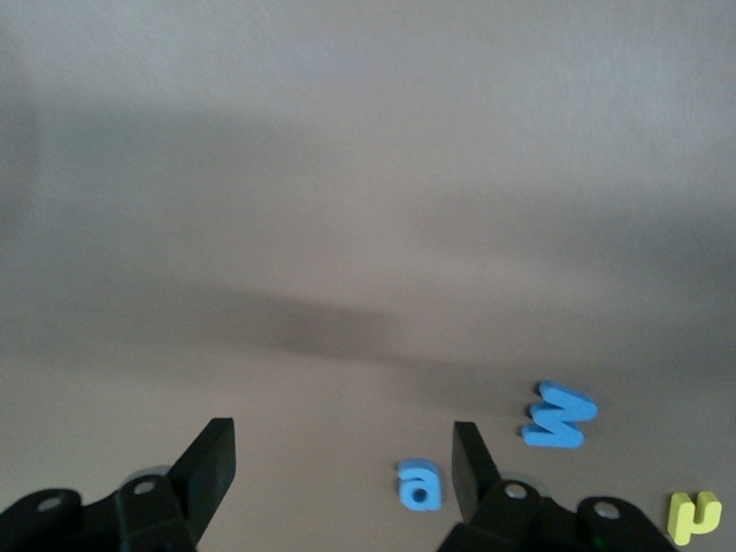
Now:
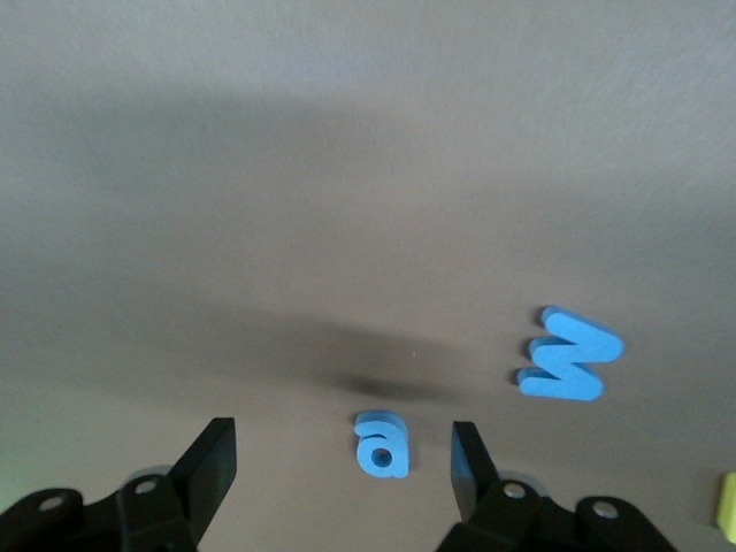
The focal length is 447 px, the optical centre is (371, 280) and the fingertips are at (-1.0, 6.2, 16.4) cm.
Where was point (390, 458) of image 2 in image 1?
[426, 496]
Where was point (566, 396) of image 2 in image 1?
[558, 445]
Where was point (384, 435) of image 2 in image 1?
[422, 478]
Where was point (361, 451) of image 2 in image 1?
[403, 491]
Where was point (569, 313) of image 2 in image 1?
[558, 386]
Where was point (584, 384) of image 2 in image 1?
[571, 436]
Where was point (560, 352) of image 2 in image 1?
[553, 414]
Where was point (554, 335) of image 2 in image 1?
[548, 402]
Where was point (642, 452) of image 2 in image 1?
[613, 483]
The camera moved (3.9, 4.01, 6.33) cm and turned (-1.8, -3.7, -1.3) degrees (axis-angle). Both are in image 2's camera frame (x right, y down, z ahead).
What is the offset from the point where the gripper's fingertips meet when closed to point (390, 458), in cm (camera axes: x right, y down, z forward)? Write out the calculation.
Match in image 1: (426, 496)
Lens distortion: small
With the camera's turn undone = (426, 496) rotated by (1.8, 3.7, 1.3) degrees = (450, 482)
Shift in x = 450 − 390 = 60 px
Pixels from centre = 450 − 371 = 79 px
Depth = (focal length × move right − pixels from centre × move ahead) / shift = (447 × 3.9 − 79 × 6.33) / 60 = (1743.3 − 500.07) / 60 = 1243.23 / 60 = 20.7 cm
Right of the camera = (x − centre x) × depth / focal length = (390 − 371) × 20.7 / 447 = 0.9 cm
Down from the camera = (y − centre y) × depth / focal length = (458 − 280) × 20.7 / 447 = 8.2 cm
From the fingertips = (right, down, depth) − fingertips = (0.9, 8.2, 20.7) − (-1.0, 6.2, 16.4) = (1.9, 2.0, 4.3) cm
Is that point where the fingertips would close? no
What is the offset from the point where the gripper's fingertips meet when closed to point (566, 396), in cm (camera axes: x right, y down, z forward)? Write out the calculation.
Match in image 1: (558, 445)
Lens distortion: small
With the camera's turn undone = (558, 445) rotated by (1.8, 3.7, 1.3) degrees = (587, 438)
Shift in y = 438 − 396 = 42 px
Pixels from centre = 438 − 280 = 158 px
Depth = (focal length × move down − pixels from centre × move ahead) / shift = (447 × 4.01 − 158 × 6.33) / 42 = (1792.47 − 1000.14) / 42 = 792.33 / 42 = 18.9 cm
Right of the camera = (x − centre x) × depth / focal length = (566 − 371) × 18.9 / 447 = 8.2 cm
Down from the camera = (y − centre y) × depth / focal length = (396 − 280) × 18.9 / 447 = 4.9 cm
From the fingertips = (right, down, depth) − fingertips = (8.2, 4.9, 18.9) − (-1.0, 6.2, 16.4) = (9.2, -1.3, 2.5) cm
Is that point where the fingertips would close? no
